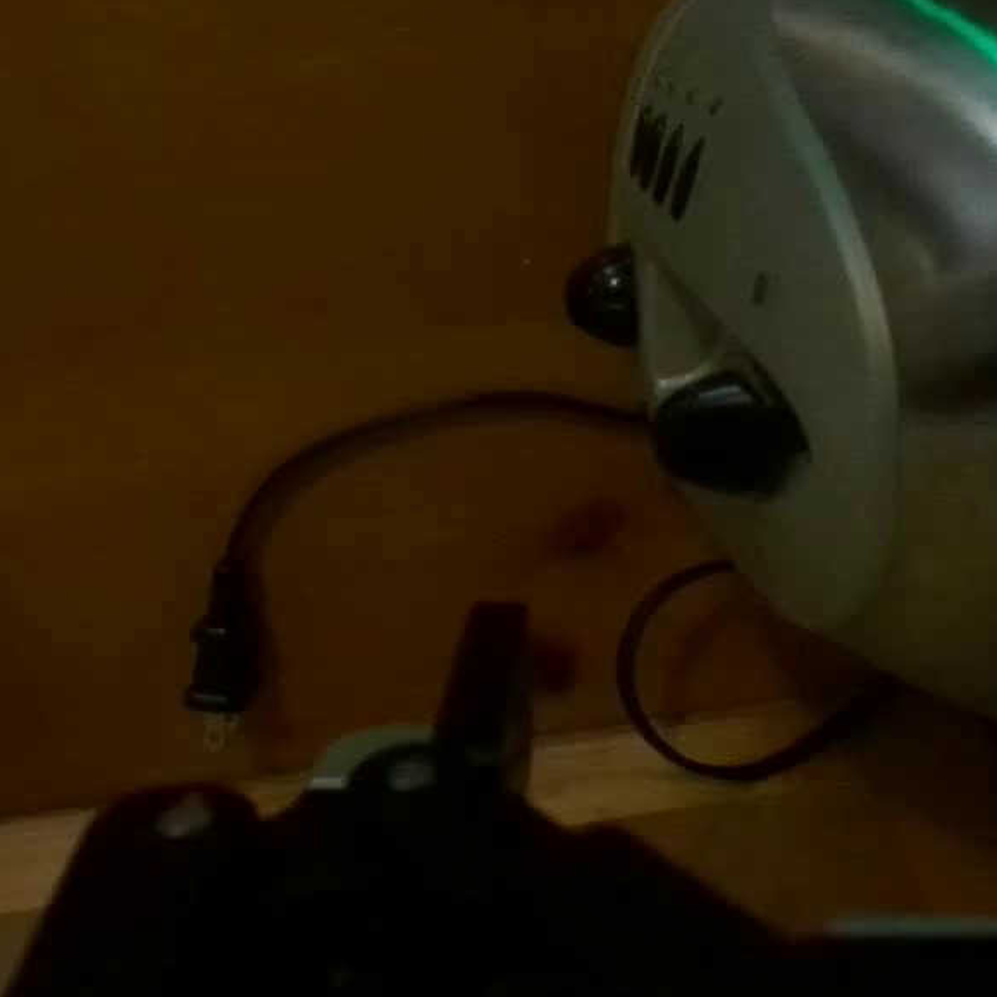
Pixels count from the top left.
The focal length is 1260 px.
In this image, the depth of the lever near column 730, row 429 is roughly 8.4 inches.
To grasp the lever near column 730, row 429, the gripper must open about 1.0 inches.
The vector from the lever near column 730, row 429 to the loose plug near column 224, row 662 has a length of 9.2 inches.
